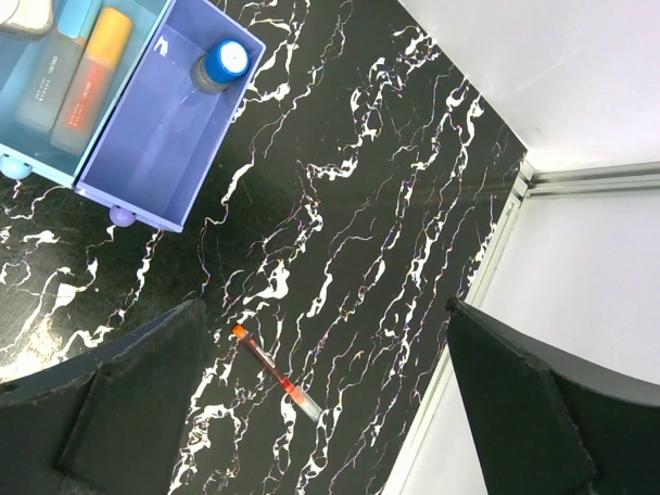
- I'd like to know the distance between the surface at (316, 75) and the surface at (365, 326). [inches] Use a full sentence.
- The straight-line distance between the surface at (316, 75) and the surface at (365, 326) is 11.1 in.
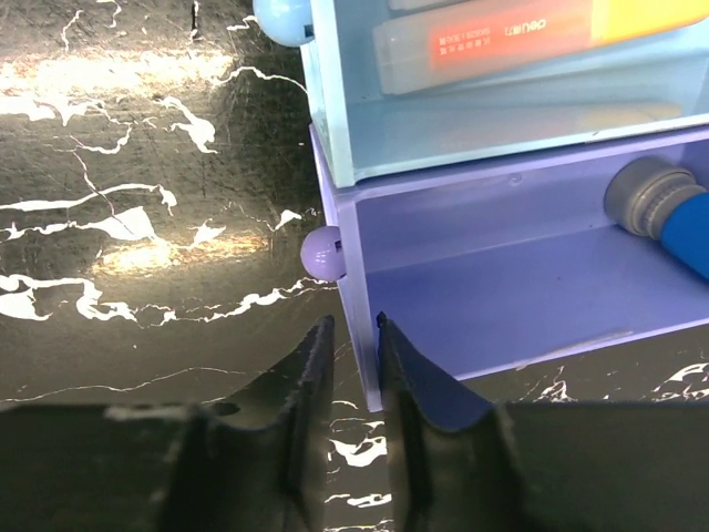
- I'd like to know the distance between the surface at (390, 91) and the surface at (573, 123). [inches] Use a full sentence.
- The straight-line distance between the surface at (390, 91) and the surface at (573, 123) is 2.5 in.
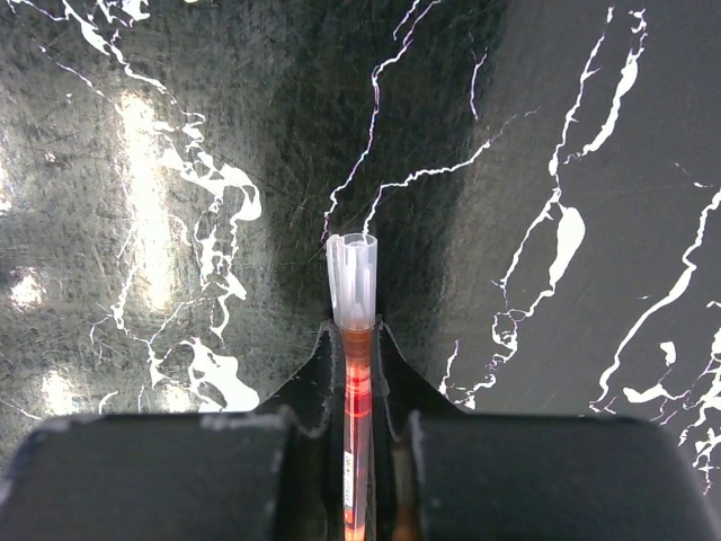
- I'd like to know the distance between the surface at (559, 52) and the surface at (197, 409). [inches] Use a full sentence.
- The straight-line distance between the surface at (559, 52) and the surface at (197, 409) is 6.6 in.
